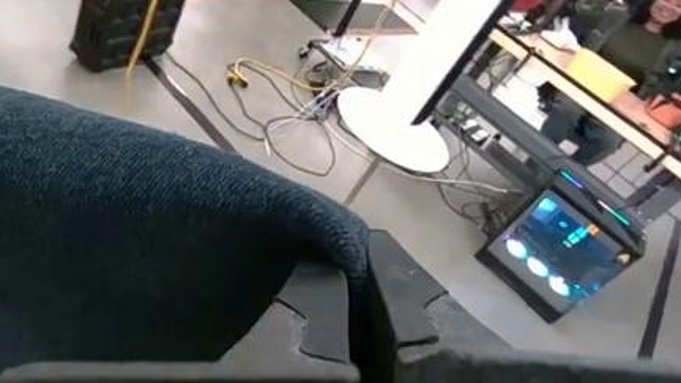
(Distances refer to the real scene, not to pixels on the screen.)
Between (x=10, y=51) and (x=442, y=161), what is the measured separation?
1.743m

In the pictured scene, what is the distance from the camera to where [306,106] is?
2.838 meters

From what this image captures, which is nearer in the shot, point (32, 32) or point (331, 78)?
point (32, 32)

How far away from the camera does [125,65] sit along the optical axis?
7.254 ft

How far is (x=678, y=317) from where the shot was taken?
131.29 inches

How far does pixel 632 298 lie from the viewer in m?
3.241

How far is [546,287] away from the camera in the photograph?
2.611 m

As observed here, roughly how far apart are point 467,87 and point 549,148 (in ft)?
1.804

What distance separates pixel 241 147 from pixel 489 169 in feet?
5.175

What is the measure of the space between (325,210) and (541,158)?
2.786 meters

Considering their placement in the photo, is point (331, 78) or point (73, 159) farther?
point (331, 78)

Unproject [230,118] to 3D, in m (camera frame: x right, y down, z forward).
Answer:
(-0.530, -0.349, 2.408)

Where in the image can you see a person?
(653, 21)

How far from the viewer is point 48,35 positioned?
2099 mm

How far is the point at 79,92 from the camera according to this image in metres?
1.960

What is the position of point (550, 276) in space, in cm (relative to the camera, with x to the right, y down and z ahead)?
(99.6, 40.5, 258.6)

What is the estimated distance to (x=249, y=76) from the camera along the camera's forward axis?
277.3cm

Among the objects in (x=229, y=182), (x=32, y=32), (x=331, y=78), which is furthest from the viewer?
(x=331, y=78)
